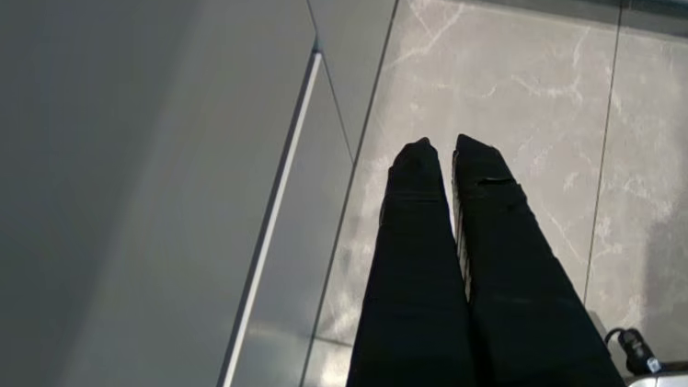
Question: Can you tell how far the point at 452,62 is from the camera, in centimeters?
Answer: 96.6 cm

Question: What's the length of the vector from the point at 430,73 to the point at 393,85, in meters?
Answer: 0.065 m

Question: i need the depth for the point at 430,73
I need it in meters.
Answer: 0.965 m

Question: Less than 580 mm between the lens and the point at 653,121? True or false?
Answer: false

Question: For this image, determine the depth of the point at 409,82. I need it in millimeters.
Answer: 964 mm

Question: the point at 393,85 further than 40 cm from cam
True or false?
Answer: true

